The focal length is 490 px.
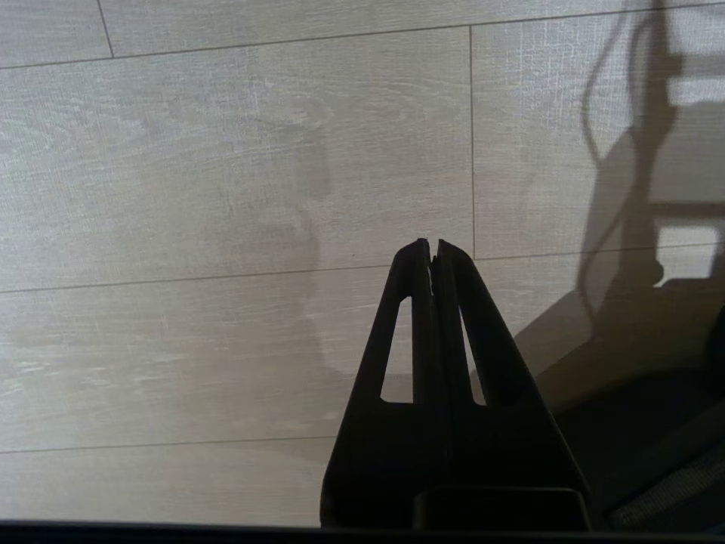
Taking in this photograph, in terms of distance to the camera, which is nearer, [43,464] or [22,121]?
[22,121]

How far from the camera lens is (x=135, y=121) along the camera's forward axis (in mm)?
426

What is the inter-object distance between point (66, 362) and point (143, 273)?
0.475ft

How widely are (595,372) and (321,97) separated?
0.377 m

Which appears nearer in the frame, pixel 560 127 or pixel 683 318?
pixel 560 127

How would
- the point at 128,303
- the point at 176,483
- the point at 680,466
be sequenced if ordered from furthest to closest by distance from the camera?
1. the point at 176,483
2. the point at 128,303
3. the point at 680,466

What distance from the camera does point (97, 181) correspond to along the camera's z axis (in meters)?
0.449

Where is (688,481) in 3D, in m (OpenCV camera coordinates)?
(0.195, 0.125, 0.280)

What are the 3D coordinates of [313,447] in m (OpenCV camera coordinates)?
(-0.053, 0.195, 0.547)

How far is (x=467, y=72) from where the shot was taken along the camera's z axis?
0.391 m

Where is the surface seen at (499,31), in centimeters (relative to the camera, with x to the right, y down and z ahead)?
(10.7, -18.8, 37.8)

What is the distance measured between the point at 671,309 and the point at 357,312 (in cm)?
30.4

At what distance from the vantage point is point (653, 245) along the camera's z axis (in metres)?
0.434

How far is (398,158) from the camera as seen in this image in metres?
0.421

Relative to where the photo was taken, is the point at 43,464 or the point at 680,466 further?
the point at 43,464

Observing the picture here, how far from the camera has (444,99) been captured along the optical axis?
40.0 cm

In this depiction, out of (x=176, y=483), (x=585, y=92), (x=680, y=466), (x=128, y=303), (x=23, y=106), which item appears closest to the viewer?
(x=680, y=466)

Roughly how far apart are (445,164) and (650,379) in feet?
1.018

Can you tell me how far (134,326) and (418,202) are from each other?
12.20 inches

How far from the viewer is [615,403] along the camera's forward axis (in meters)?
0.483

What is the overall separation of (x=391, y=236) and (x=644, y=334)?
0.270 meters

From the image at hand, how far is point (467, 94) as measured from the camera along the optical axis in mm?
397

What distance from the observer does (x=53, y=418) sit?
558 mm
